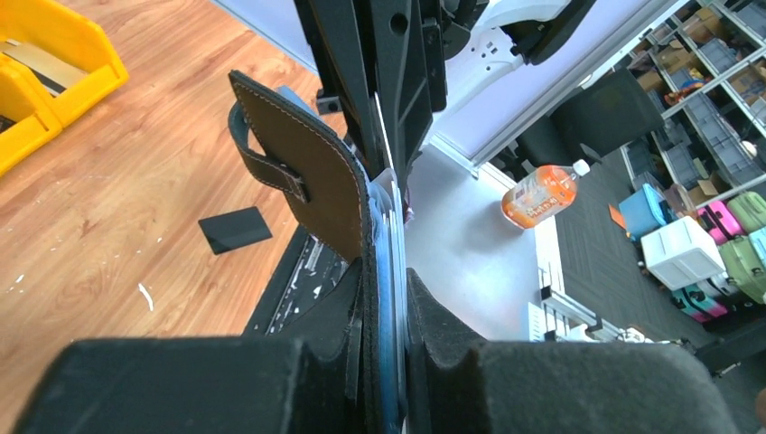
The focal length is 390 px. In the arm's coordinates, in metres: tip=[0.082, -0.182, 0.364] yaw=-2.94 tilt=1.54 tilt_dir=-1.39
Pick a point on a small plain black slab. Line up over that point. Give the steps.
Small plain black slab: pixel (235, 230)
Where the gripper would land: (201, 421)
Gap right in the picture ≈ -0.026 m, after correcting for the viewing angle (in raw pixels, the point is right of the landing spot)
Gap up in the picture ≈ 0.229 m
Picture right, in the arm's axes = (cos(yaw), sin(yaw)) = (cos(-2.94), sin(-2.94)) = (-0.980, -0.200)
Picture up, in the arm's axes = (-sin(yaw), cos(yaw)) = (0.200, -0.980)
Move = gap right × picture right + gap up × picture up = -0.026 × (-0.980, -0.200) + 0.229 × (0.200, -0.980) = (0.071, -0.219) m
New position = tip + move = (0.082, -0.182) + (0.071, -0.219) = (0.153, -0.401) m
Distance to move = √(0.071² + (-0.219)²) = 0.230 m
Lined up already (within 0.02 m)? 0.230 ≥ 0.02, so no
